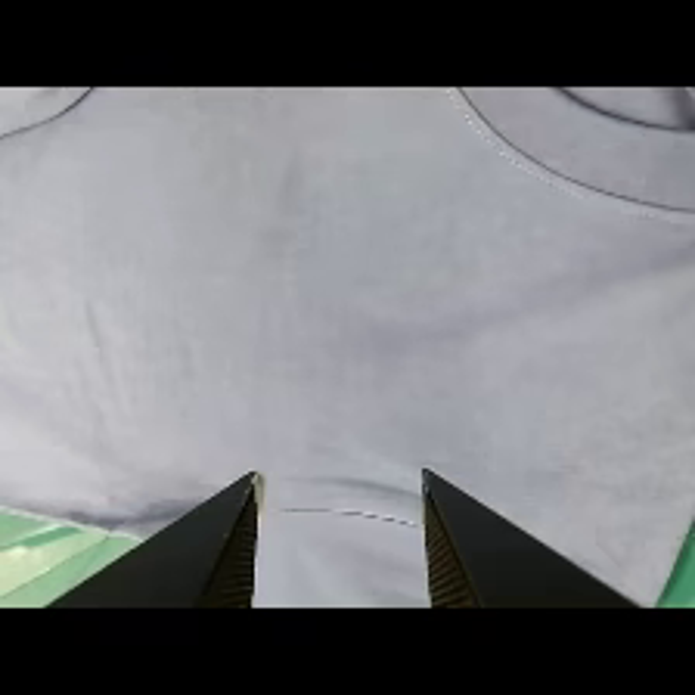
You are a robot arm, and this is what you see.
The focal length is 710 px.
the surface at x=541, y=147 camera distance: 229 millimeters
sensor-to-surface at x=460, y=584 distance: 144 millimeters
measured depth of the surface at x=615, y=473: 253 millimeters
lens-to-surface at x=240, y=470 distance: 337 millimeters
